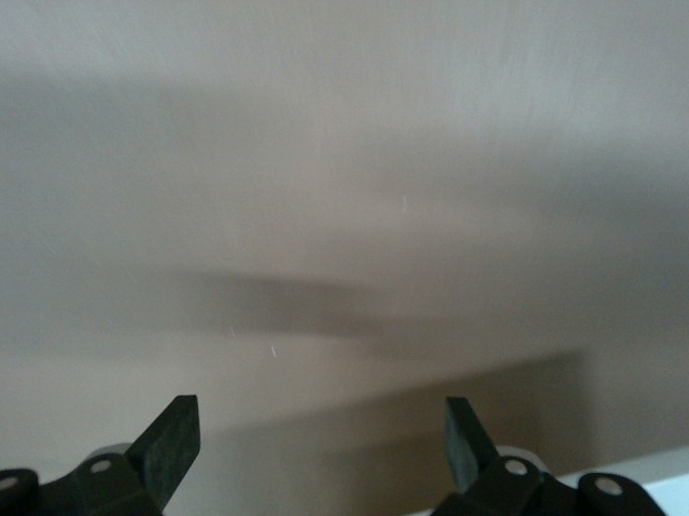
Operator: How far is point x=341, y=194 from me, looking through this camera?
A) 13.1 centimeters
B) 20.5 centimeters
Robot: B)
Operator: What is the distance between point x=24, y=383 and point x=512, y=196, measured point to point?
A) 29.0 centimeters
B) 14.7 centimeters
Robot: A)
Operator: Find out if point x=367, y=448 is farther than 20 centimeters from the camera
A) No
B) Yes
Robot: B)
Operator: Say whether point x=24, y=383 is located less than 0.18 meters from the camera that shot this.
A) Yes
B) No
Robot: B)
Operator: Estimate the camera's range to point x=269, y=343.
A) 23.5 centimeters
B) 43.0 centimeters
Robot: A)
